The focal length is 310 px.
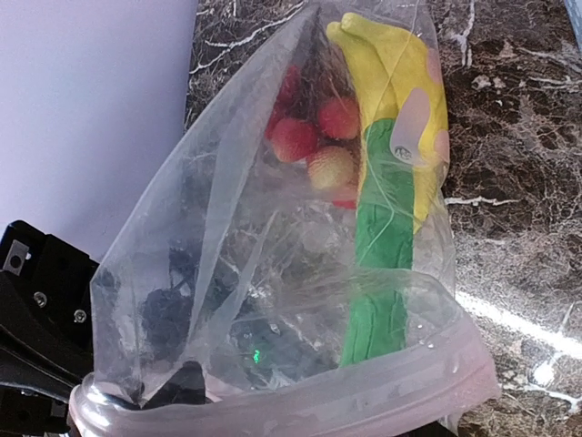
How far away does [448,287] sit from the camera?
0.242 metres

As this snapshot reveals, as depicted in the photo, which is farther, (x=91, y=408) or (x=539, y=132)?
(x=539, y=132)

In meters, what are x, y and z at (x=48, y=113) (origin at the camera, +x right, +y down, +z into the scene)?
(-0.395, -0.178, 0.402)

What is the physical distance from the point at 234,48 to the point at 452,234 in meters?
0.387

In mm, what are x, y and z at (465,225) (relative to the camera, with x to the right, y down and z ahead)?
(153, 5, 230)

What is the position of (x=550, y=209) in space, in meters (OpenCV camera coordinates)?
(0.203, -0.007, 0.175)

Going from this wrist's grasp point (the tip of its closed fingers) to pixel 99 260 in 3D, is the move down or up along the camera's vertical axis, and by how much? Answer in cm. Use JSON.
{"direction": "down", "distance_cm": 2.8}

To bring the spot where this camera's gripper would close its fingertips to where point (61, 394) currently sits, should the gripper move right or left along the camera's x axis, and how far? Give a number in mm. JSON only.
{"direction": "left", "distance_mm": 67}

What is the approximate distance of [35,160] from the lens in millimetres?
409

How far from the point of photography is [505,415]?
0.661 feet

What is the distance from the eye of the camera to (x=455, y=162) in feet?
0.751

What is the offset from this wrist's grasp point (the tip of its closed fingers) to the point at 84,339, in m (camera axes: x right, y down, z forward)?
(-0.088, 0.001, 0.018)

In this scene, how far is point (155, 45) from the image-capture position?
0.477m

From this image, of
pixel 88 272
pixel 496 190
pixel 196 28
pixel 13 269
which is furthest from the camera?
pixel 196 28

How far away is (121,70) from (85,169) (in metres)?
0.186

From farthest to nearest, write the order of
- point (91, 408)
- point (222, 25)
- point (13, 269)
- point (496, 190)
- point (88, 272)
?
point (222, 25) > point (496, 190) > point (88, 272) > point (13, 269) > point (91, 408)

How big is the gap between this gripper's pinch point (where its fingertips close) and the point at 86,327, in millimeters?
92

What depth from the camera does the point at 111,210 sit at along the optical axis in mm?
527

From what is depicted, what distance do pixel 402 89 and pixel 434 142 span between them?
0.044 m

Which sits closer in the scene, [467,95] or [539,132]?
[539,132]

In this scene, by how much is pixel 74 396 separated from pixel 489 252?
273 mm

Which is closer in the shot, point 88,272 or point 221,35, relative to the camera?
point 88,272

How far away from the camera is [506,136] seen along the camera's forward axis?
0.194 meters

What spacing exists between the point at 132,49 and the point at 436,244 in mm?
555

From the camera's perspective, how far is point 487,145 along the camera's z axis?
206 mm

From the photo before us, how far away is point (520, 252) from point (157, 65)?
59.7 centimetres

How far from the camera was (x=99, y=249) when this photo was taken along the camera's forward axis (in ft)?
1.732
